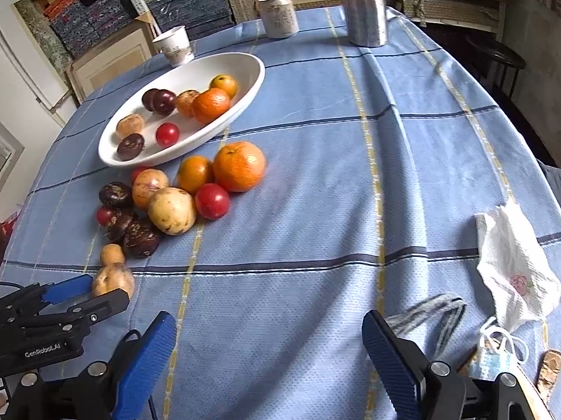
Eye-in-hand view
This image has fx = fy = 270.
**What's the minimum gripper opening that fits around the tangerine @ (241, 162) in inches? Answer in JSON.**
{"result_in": 1.8}

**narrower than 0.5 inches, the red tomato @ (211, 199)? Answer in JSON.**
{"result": false}

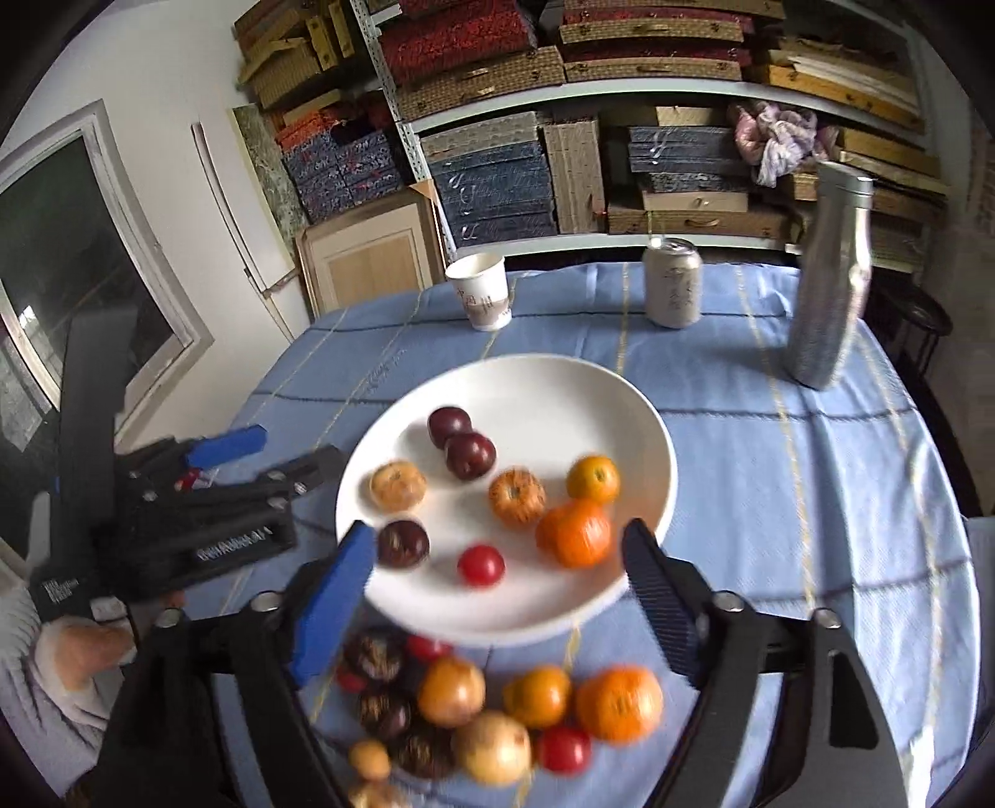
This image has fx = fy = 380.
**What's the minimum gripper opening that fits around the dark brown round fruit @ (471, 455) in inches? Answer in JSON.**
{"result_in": 1.5}

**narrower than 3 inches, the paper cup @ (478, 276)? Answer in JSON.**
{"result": true}

